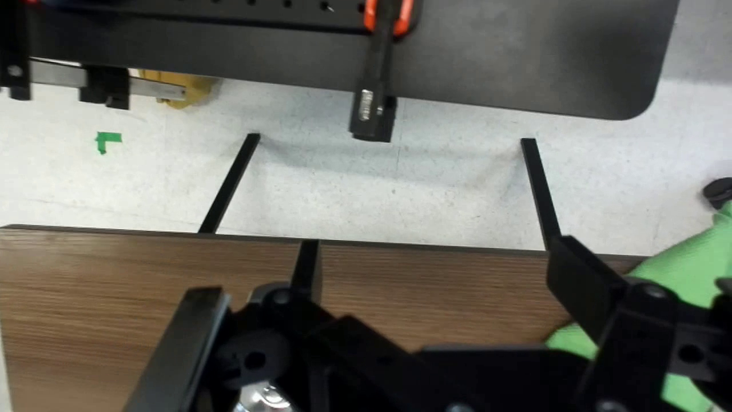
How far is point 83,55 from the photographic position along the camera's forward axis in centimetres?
33.8

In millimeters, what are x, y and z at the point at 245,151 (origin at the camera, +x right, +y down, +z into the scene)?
(-299, -138, 1019)

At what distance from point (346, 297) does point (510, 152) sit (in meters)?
0.79

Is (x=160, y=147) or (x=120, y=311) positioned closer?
(x=120, y=311)

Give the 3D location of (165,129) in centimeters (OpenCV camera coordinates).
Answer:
(-53.9, -21.0, 111.7)

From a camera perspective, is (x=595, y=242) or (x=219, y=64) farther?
(x=595, y=242)

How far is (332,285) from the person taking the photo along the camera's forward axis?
14.02 inches

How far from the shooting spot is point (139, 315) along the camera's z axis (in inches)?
14.81

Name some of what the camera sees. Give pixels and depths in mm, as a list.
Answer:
- cloth (695,274): 315 mm

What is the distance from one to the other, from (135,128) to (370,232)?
2.260 feet

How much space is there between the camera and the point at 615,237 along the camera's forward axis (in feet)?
3.37

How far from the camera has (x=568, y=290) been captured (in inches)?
5.79

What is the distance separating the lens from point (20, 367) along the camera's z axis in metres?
0.40

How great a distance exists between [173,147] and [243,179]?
8.22 inches

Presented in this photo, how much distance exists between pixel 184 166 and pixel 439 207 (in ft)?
2.26

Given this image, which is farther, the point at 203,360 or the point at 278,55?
the point at 278,55

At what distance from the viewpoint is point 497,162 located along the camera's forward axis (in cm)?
103.1

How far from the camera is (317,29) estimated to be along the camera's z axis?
0.990 ft
